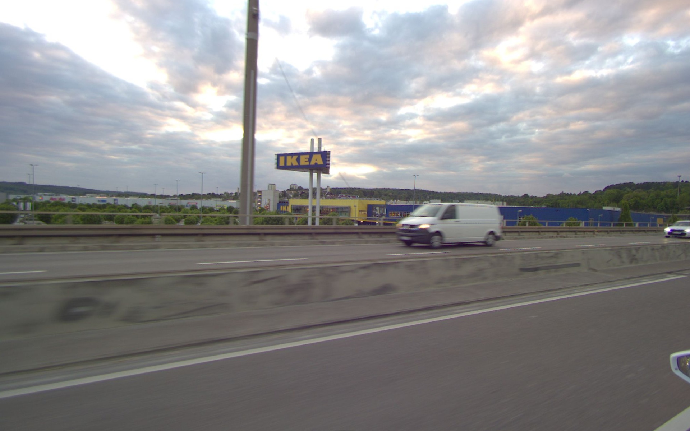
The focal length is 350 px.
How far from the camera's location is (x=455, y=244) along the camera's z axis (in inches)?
588

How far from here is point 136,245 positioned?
11.9 meters

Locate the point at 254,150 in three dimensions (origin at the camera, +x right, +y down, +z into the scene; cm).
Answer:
(-511, -359, 1942)

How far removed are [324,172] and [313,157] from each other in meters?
9.35

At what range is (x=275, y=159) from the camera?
74.6 meters

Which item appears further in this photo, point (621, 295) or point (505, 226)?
point (505, 226)

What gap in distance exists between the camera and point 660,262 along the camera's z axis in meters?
11.8

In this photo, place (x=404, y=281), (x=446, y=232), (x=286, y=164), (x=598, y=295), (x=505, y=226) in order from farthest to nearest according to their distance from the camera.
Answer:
(x=286, y=164) > (x=505, y=226) > (x=446, y=232) > (x=598, y=295) > (x=404, y=281)

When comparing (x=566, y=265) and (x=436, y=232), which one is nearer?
(x=566, y=265)

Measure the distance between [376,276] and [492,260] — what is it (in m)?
3.10

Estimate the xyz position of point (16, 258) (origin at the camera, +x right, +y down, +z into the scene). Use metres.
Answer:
(-8.60, 1.00, 9.19)

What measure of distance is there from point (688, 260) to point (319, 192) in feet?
205

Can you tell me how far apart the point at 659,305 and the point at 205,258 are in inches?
402

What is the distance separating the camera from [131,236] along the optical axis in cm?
1234

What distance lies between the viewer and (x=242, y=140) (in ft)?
63.0

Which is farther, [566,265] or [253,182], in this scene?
[253,182]

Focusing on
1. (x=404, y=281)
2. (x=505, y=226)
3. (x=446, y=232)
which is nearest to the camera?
(x=404, y=281)

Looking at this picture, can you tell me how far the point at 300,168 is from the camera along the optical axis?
243 feet

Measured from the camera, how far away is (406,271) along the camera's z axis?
21.4 feet

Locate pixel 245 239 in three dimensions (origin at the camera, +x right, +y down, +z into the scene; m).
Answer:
(-4.12, 0.83, 14.32)

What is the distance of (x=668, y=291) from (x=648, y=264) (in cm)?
432

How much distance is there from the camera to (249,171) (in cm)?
1923

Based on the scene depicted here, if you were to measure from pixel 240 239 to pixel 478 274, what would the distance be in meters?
9.79
